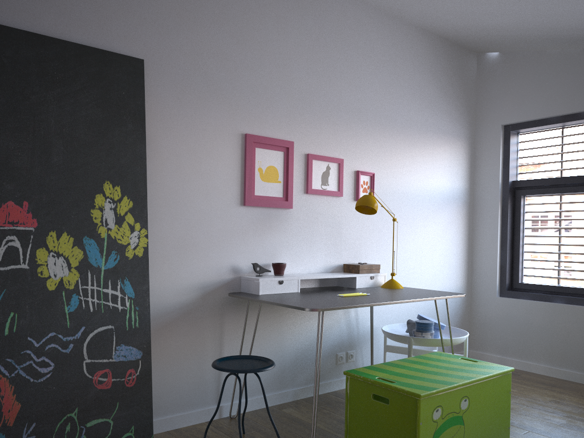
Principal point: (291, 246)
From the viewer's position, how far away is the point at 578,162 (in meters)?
4.13

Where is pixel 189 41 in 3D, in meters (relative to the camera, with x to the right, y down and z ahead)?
(-0.58, -1.16, 2.85)

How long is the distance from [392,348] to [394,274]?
0.55 meters

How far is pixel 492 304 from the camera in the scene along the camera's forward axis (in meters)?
4.53

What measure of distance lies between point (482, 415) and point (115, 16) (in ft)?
9.02

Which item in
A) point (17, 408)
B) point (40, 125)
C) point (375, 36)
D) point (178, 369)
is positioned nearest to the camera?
point (17, 408)

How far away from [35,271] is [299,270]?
165 centimetres

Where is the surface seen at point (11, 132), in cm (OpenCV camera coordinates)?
(-124, -51, 224)

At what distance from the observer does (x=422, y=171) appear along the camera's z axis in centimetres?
420

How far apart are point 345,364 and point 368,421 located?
123 centimetres

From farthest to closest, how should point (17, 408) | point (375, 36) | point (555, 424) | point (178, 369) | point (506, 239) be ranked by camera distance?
point (506, 239), point (375, 36), point (555, 424), point (178, 369), point (17, 408)

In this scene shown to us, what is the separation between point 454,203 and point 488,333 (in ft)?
3.98

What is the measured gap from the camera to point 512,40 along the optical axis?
4050 millimetres

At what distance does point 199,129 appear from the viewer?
2.90 metres

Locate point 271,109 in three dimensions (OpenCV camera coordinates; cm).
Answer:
(-13, -87, 322)

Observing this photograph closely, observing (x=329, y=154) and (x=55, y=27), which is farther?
(x=329, y=154)

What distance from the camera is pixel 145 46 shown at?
8.82 ft

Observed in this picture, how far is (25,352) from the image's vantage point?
2.21m

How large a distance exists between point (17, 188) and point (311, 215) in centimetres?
182

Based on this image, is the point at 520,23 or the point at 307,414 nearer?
the point at 307,414

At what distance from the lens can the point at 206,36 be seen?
2.91 meters

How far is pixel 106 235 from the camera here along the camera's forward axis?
8.09ft

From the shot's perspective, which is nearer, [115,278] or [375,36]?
[115,278]
